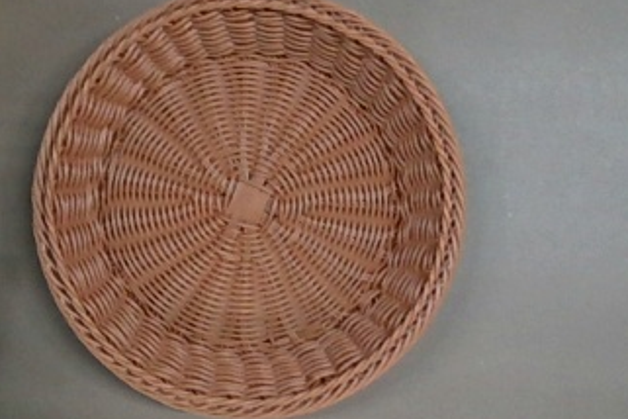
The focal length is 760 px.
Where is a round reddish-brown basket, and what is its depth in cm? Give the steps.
Position in the image: (251, 188)
Edge pixels: (32, 202), (462, 202)
Size in pixels = 462 - 32 = 430 px
Actual size ≈ 29.0 cm
Depth = focal length * actual size / size in pixels = 760 * 29.0 / 430 = 51.3 cm
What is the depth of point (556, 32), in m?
0.564
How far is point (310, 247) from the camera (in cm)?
55.2
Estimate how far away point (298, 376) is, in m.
0.534
